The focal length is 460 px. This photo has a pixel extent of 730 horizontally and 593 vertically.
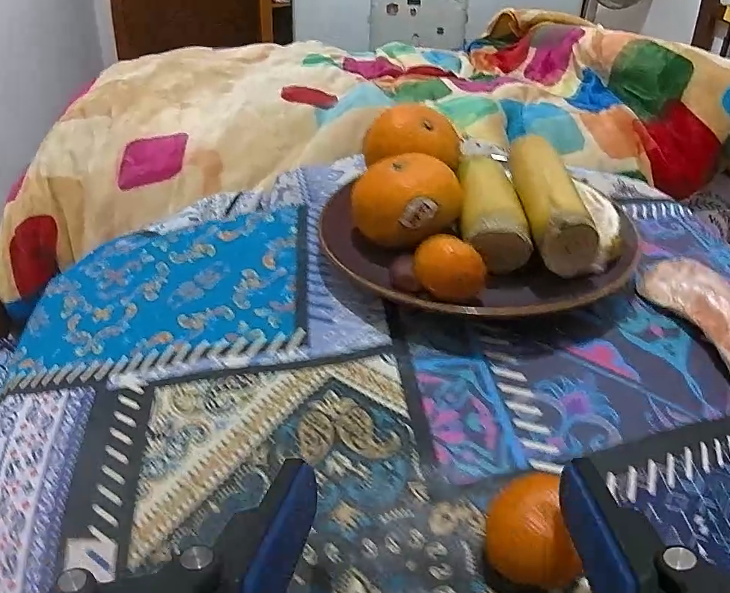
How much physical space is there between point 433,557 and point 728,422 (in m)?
0.15

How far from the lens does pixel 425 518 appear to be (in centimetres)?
14.7

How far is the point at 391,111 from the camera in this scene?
297mm

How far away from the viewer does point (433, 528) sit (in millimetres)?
144

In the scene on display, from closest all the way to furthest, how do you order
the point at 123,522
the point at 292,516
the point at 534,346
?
the point at 292,516 < the point at 123,522 < the point at 534,346

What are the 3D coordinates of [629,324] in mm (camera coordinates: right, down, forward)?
(139, 12, 215)

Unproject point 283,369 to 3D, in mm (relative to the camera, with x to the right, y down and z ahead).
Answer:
(-38, 33, 210)

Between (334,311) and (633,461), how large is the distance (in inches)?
6.24

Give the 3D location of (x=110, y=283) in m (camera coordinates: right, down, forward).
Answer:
(-0.172, -0.013, 0.276)

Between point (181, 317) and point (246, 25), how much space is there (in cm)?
252.3

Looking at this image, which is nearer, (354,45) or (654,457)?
(654,457)

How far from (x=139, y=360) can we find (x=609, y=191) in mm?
346

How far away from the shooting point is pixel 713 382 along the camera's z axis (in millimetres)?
180

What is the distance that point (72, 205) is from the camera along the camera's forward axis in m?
0.53

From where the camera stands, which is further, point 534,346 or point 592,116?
point 592,116

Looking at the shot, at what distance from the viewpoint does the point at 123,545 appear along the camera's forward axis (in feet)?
0.47

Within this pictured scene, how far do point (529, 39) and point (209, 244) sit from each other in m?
0.94

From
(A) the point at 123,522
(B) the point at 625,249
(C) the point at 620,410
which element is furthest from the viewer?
(B) the point at 625,249

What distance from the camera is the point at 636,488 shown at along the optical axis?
0.14 m

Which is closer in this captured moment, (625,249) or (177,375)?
(177,375)

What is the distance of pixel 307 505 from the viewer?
102mm

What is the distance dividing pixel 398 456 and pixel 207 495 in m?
0.08

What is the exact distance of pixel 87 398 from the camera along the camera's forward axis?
20.4cm
